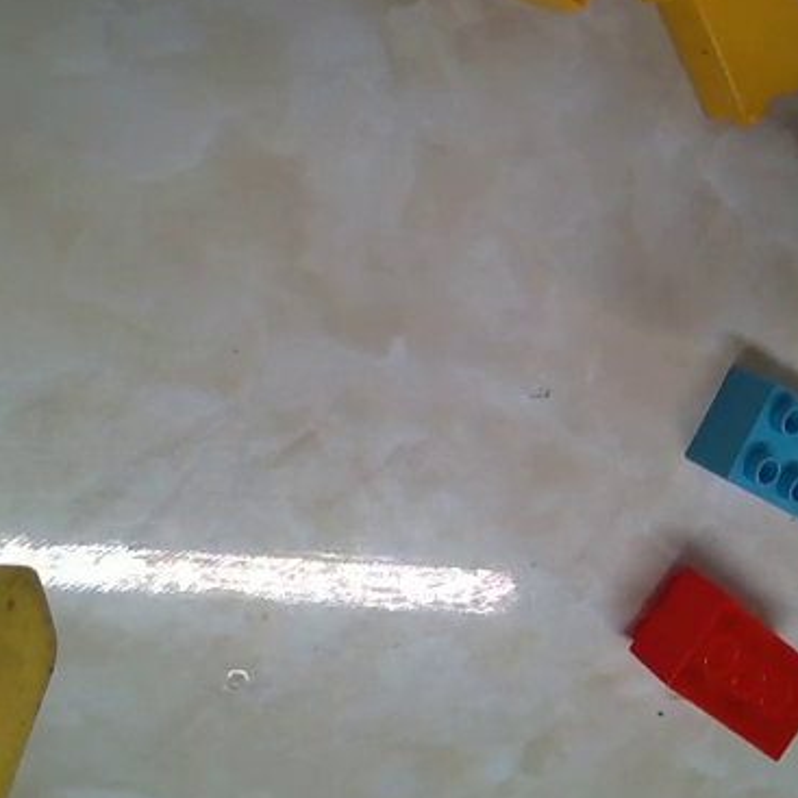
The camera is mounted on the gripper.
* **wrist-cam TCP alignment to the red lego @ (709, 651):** 6.9 centimetres to the right, 13.0 centimetres down.
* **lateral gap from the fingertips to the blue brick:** 8.2 centimetres to the right.
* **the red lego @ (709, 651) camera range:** 25.1 centimetres.
